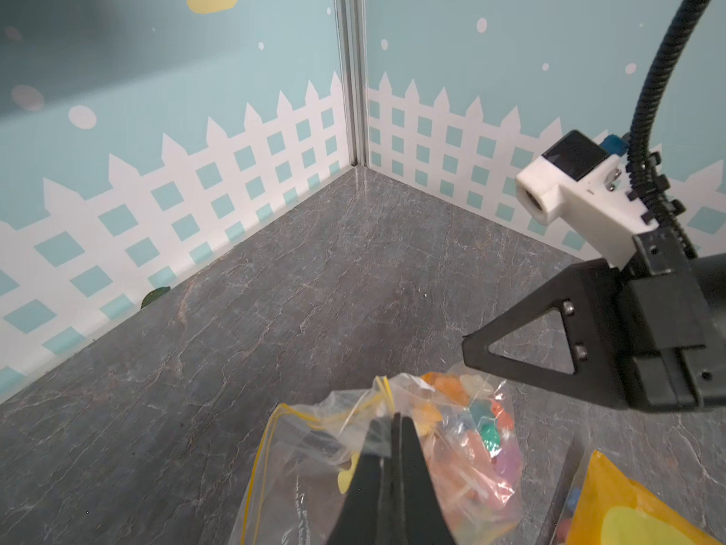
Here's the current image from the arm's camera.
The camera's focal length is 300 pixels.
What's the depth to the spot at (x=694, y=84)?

About 292 mm from the camera.

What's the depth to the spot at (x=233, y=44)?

About 410 mm from the camera.

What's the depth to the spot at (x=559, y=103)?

About 384 mm from the camera.

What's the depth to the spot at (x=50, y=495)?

About 295 mm from the camera.

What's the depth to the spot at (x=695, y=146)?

About 317 mm from the camera.

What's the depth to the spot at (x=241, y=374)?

About 354 mm from the camera.

